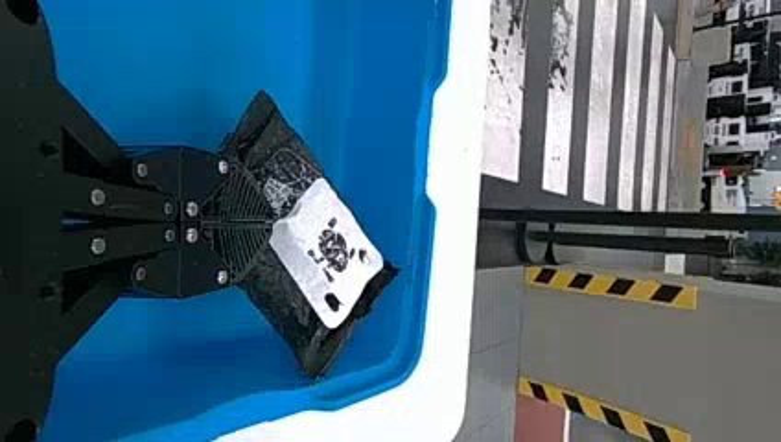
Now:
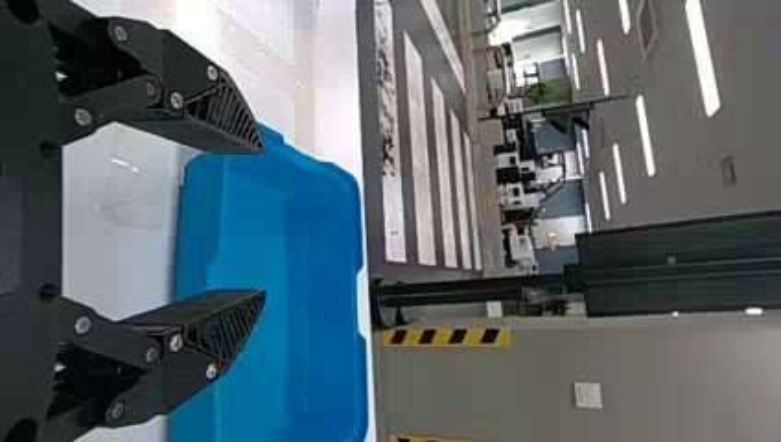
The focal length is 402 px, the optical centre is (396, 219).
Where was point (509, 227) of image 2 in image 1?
[714, 174]
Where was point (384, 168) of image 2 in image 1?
[551, 79]
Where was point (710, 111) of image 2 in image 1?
out of view
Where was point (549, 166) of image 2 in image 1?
out of view
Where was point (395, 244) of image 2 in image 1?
[555, 171]
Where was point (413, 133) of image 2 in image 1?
[596, 40]
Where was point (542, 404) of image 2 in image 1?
[733, 392]
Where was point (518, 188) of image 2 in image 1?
[738, 125]
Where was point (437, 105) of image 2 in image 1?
[635, 8]
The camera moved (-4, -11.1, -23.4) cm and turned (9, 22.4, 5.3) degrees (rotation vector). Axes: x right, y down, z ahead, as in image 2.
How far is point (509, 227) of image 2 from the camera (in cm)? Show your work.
Same point in image 1: (714, 174)
Lens distortion: small
Corrected for the turn = (714, 174) rotated by (-9, -22.4, -5.3) degrees = (508, 223)
Disparity in y = 223 - 227 = -4 px, too small to triangulate
Depth by eye ≈ 800.0 cm
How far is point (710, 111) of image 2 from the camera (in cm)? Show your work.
Same point in image 1: out of view, so can't triangulate
Depth by eye ≈ 382.3 cm
